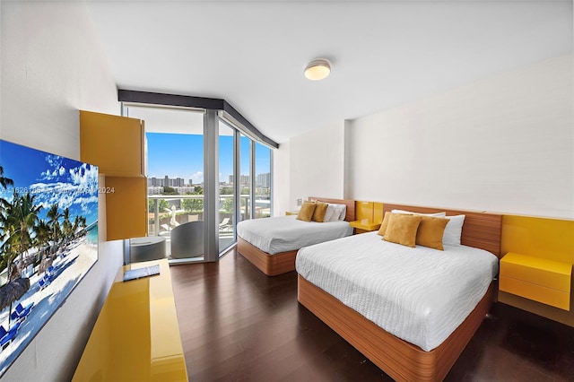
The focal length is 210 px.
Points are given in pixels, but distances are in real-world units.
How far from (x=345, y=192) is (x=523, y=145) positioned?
2408mm

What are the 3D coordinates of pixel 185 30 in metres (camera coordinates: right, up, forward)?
(-0.86, 1.36, 1.79)

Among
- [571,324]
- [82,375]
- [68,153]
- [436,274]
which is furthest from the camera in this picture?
[571,324]

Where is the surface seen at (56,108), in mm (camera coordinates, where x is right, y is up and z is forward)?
(-1184, 425, 1087)

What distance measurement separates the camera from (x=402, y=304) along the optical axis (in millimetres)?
1353

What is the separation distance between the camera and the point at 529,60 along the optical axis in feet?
6.98

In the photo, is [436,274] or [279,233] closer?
[436,274]

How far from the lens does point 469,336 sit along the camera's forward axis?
176cm

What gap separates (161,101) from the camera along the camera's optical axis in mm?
3035

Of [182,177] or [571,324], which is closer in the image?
[571,324]

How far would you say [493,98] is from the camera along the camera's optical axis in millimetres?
2434

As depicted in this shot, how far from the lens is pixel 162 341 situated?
48.4 inches

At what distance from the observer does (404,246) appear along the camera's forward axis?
238cm

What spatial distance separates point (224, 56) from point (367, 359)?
2.93 m

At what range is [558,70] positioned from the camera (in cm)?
205

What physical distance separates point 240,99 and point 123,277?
104 inches

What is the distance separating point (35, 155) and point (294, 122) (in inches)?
152

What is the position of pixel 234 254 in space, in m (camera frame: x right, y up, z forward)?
(-0.96, -1.16, 3.88)

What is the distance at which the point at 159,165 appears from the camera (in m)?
3.48

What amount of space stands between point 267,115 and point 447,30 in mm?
2706

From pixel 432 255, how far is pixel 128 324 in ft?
8.45

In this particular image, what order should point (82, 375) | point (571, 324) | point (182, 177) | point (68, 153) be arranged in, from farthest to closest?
point (182, 177) → point (571, 324) → point (68, 153) → point (82, 375)

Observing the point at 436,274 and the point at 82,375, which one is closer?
the point at 82,375
